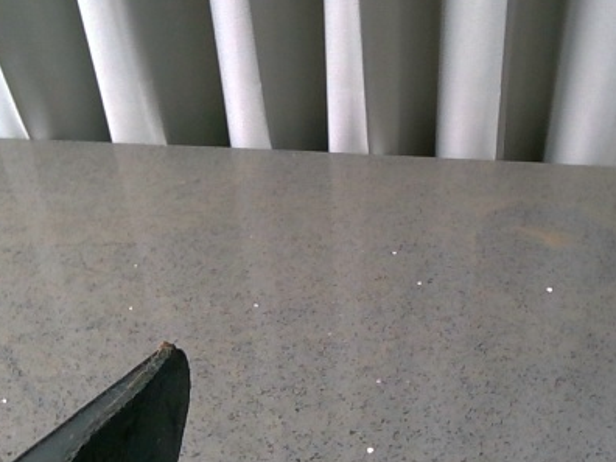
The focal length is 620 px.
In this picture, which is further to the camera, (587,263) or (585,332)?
(587,263)

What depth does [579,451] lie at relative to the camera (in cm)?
36.3

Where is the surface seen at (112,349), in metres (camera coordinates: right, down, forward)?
(-0.142, 0.087, 0.472)

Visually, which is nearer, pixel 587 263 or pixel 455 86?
pixel 587 263

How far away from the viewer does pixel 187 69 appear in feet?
2.48

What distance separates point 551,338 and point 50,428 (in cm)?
35.0

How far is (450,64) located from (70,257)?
17.15 inches

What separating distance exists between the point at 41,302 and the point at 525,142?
1.774ft

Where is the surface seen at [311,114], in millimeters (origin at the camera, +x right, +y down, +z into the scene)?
(6, -141, 757)

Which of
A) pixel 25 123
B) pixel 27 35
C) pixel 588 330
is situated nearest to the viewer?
pixel 588 330

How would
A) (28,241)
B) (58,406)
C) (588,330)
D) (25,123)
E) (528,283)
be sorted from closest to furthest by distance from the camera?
(58,406) → (588,330) → (528,283) → (28,241) → (25,123)

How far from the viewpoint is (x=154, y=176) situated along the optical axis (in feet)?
2.38

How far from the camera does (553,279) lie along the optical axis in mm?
511

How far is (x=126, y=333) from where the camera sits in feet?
1.59

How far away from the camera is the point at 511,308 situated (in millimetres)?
482

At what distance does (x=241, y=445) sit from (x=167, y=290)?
0.599ft

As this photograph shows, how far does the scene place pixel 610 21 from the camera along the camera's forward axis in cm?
59.7

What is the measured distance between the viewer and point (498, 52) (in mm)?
647

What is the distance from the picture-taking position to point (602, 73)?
629 mm

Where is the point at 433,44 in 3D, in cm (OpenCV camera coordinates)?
(14.1, -21.0, 68.9)

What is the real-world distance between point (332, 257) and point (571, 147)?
33.7 centimetres

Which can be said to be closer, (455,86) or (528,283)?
(528,283)

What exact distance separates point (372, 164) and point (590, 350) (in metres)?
0.36
